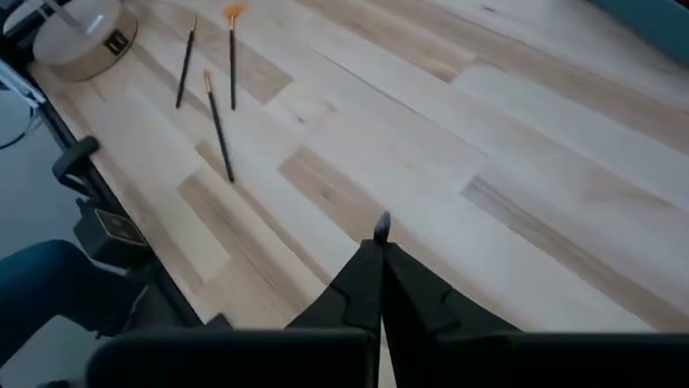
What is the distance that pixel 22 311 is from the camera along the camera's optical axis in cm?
77.2

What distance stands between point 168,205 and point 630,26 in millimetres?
475

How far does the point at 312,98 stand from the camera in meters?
0.390

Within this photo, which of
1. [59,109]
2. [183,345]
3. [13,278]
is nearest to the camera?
[183,345]

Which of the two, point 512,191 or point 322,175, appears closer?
point 512,191

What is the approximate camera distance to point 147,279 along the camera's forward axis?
34.5 centimetres

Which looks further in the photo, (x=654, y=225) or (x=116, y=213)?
(x=116, y=213)

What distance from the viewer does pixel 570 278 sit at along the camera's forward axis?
25.9 centimetres

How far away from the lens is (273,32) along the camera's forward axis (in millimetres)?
451

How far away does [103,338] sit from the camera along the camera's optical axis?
1.250 m

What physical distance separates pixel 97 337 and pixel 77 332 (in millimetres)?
99

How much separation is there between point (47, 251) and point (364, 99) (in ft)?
2.948

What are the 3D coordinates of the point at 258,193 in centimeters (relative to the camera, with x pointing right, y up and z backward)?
(-8.5, 0.1, -35.6)

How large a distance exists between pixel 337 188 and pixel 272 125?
111 millimetres

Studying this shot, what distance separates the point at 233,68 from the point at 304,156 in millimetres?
170

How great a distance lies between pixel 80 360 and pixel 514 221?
1.523m

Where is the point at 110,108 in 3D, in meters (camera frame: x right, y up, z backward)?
(-0.302, 0.110, -0.466)

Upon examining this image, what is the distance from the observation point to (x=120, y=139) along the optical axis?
1.431 feet

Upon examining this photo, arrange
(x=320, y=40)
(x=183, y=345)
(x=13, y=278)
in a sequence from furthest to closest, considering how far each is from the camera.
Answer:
(x=13, y=278)
(x=320, y=40)
(x=183, y=345)

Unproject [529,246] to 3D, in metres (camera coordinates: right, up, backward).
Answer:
(0.142, -0.041, -0.275)

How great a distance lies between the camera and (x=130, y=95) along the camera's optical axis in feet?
1.531

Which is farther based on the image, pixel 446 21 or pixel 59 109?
pixel 59 109

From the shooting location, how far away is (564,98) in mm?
319
